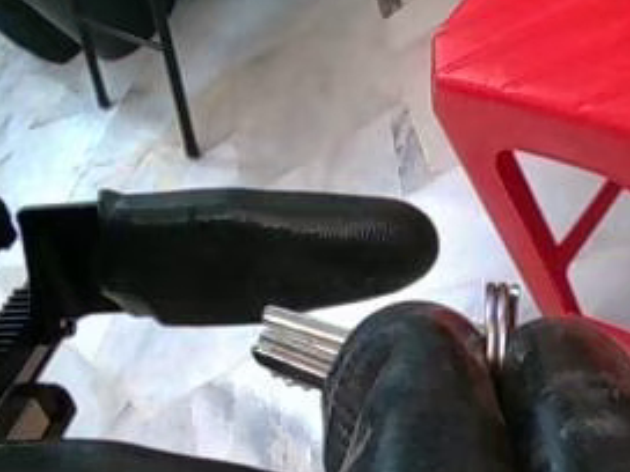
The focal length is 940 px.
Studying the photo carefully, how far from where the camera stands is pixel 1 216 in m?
0.195

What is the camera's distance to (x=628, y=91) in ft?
1.894

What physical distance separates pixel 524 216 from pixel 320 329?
26.87 inches

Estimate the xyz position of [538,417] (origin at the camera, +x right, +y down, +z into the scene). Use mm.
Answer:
(19, 15, 75)

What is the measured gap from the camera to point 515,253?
830 millimetres

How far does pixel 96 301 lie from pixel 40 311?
0.035ft

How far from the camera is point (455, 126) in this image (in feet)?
2.402

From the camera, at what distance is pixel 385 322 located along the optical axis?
0.092 metres

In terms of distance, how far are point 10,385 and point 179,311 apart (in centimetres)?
3.4

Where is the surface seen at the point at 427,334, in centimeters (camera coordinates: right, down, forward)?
(1.0, 0.9, 8.5)

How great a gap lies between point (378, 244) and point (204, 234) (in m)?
0.034

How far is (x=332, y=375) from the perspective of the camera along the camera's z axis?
9.9cm

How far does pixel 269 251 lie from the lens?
0.183m

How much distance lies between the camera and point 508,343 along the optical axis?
0.097m

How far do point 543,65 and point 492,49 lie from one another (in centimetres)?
5.6

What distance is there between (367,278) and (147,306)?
0.046m

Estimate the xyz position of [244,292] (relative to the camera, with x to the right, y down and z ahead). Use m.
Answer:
(-0.014, 0.011, 0.189)

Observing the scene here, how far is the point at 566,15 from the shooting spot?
66.7 cm
